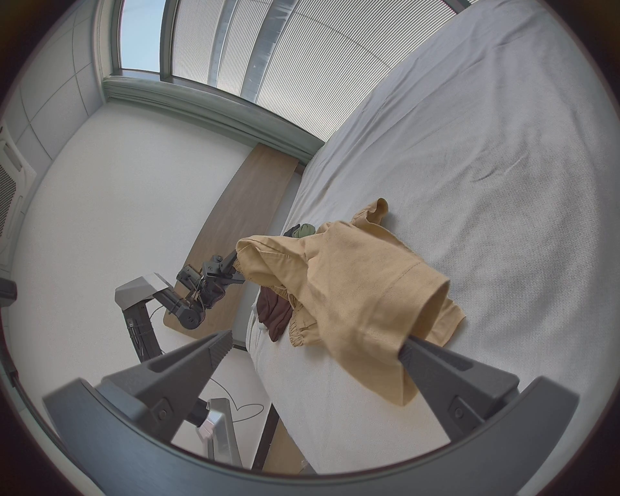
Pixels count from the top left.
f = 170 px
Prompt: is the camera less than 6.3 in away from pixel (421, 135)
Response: No.

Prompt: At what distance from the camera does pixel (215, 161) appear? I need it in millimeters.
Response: About 1133 mm.

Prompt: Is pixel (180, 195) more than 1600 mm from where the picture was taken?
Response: No.

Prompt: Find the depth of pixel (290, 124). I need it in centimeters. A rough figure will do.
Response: About 110 cm.

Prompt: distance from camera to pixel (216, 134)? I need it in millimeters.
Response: About 1191 mm.

